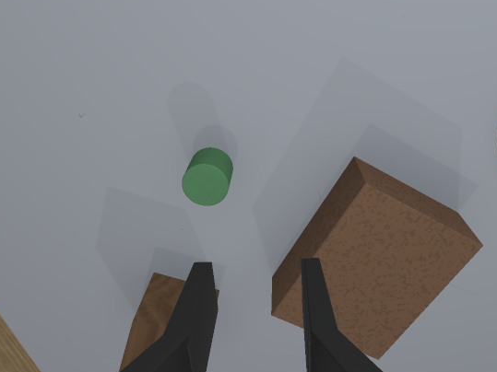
How far ahead along the tool axis is the box seen at (375, 257) from the TCP (inches)? Roughly is fine. Spell it out. -> four inches
Teleop check: in the wrist view, should I jog up or down to line up with point (147, 52), and how far (inches)? Roughly is fine. Spell it out. -> up two inches
Does the direction the gripper faces take it within 2 inches of point (153, 233)? -> no
How far ahead of the fingertips, in the direction they point, is the cylinder (inches)? Roughly is fine. Spell it out. -> five inches
Is the box seen at (375, 257) on the gripper's line, within 2 inches? -> no
you're the gripper. is point (420, 256) less than 13 inches from your fingertips? -> yes
How far is point (147, 52) displaced sideways from the gripper fingers (inches)? Roughly is fine. Spell it out. -> left three inches
In the approach direction, what's the distance between the fingertips and point (147, 52) (inches)? Roughly is fine. Spell it out. -> six inches
